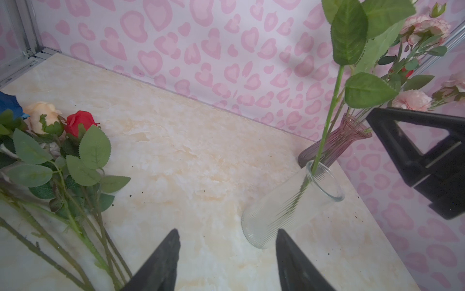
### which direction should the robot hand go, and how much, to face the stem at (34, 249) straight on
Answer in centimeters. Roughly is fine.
left 23cm, down 11cm

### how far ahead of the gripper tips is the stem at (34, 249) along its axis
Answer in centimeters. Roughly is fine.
6cm

